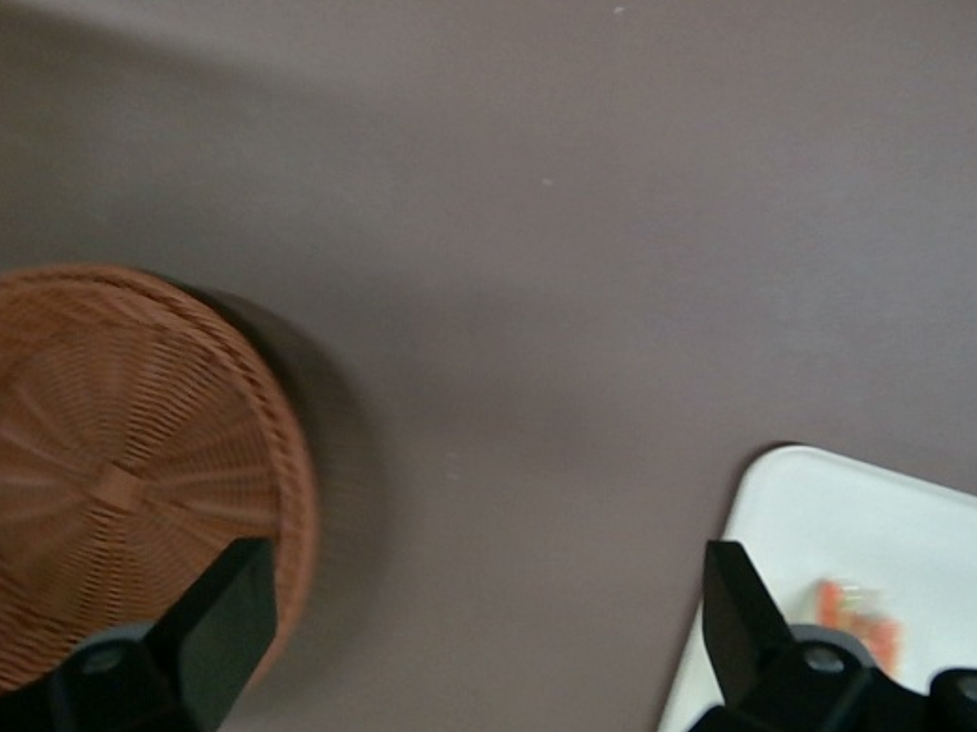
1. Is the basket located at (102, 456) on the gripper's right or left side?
left
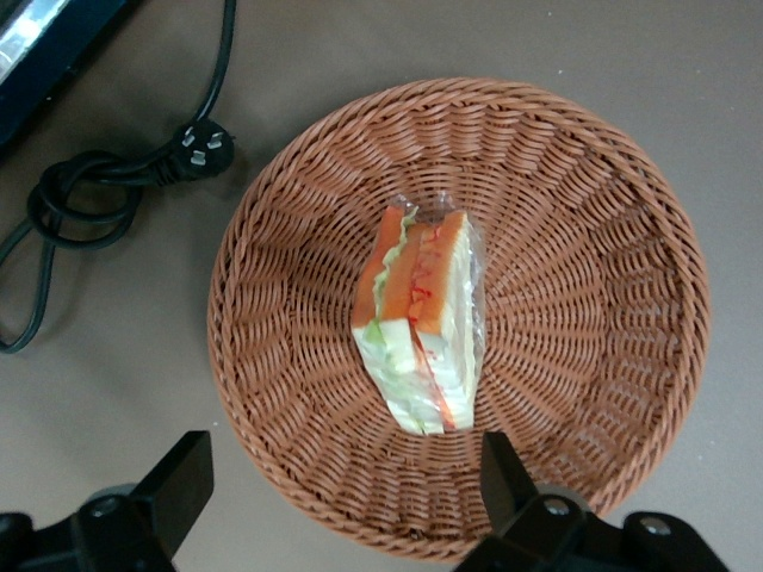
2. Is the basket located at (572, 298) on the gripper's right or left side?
right
